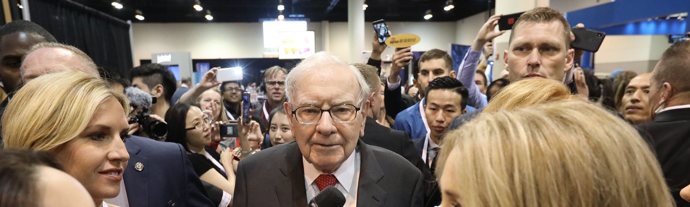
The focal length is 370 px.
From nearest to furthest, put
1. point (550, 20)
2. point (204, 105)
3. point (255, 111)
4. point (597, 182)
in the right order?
1. point (597, 182)
2. point (550, 20)
3. point (204, 105)
4. point (255, 111)

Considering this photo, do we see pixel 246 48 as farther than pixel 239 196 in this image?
Yes

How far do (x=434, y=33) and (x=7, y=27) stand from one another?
15.2 meters

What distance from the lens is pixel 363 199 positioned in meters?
1.38

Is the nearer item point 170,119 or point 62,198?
point 62,198

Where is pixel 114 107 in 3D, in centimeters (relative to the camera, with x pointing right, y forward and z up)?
(-82, 133, -1)

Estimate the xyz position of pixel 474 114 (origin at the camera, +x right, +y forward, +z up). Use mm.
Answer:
(620, 1786, -53)

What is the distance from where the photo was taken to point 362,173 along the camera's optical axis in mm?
1443

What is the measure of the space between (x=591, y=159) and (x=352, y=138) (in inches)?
32.6

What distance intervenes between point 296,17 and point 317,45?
149 centimetres

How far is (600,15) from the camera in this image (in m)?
6.03

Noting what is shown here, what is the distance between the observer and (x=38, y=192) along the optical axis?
0.69 meters

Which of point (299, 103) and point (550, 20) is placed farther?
point (550, 20)

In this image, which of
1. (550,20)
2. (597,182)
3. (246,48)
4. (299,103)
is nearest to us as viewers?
(597,182)

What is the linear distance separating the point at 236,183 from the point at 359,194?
0.49 meters

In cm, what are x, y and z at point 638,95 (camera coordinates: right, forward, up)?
(254, 323, 7)

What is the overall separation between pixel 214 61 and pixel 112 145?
590 inches

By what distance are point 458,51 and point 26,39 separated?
6.90 m

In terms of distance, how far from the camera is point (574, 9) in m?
9.77

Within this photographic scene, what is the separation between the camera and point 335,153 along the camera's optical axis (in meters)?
1.35

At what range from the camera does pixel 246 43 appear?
51.0 ft

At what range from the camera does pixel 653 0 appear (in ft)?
15.9

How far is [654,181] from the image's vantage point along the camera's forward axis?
710 millimetres
